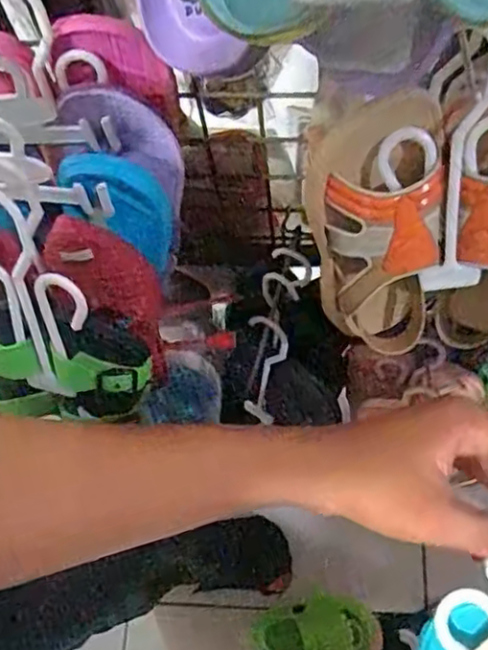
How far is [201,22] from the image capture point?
1.055 feet

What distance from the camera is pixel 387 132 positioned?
38.6 cm

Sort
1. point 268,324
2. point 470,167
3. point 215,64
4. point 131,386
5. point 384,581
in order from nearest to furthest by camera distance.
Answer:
point 215,64 < point 470,167 < point 131,386 < point 268,324 < point 384,581

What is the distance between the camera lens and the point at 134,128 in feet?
1.490

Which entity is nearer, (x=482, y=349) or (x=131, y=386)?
(x=131, y=386)

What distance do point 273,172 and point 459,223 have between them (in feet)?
0.805

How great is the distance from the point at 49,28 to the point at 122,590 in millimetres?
388

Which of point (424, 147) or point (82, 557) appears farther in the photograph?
point (424, 147)

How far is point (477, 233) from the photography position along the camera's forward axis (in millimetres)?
405

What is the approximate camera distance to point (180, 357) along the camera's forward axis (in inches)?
25.68

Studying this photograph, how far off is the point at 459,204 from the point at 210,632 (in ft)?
2.126

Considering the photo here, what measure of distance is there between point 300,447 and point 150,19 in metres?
0.217

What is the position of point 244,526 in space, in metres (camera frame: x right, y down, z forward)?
(0.001, 0.276, 0.851)

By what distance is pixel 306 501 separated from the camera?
0.325 m

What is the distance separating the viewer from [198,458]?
0.325m

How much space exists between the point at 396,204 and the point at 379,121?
1.94 inches

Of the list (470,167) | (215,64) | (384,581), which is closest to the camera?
(215,64)

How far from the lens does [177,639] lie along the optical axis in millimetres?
807

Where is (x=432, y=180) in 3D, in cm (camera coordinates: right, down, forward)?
(11.5, -8.7, 39.1)

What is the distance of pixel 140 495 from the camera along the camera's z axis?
0.321 metres

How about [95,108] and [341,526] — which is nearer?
[95,108]

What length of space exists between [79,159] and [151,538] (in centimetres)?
24.3

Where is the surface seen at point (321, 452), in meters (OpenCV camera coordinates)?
(0.040, 0.066, 0.324)
